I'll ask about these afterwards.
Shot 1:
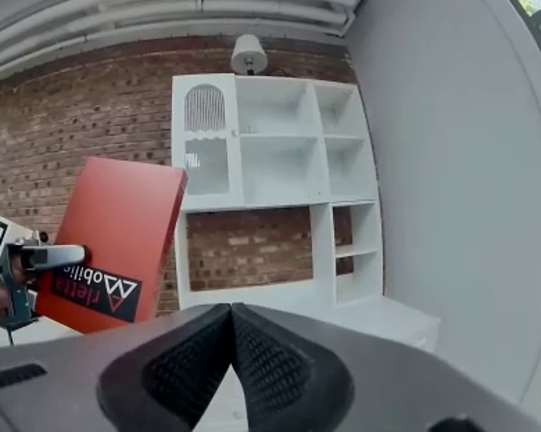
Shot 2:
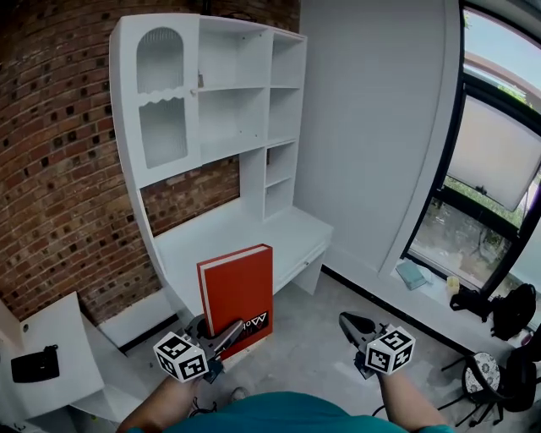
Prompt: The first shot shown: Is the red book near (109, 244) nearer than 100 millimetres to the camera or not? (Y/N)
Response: N.

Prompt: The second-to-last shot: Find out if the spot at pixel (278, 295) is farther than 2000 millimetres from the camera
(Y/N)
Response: N.

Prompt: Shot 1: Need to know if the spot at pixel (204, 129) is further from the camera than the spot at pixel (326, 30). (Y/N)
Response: N.

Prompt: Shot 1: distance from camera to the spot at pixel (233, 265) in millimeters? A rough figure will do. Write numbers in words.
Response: One thousand one hundred eighty-three millimetres.

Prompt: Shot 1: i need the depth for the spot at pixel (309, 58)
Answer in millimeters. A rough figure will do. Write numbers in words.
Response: One thousand three hundred seventy-three millimetres.

